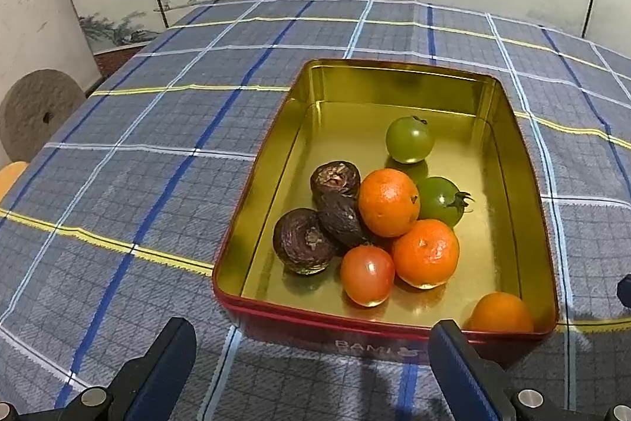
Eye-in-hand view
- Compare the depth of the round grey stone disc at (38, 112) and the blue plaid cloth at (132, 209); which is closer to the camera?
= blue plaid cloth
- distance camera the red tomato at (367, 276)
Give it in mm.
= 191
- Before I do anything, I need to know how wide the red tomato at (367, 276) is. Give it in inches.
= 1.2
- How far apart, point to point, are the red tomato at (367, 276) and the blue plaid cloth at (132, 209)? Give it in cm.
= 20.1
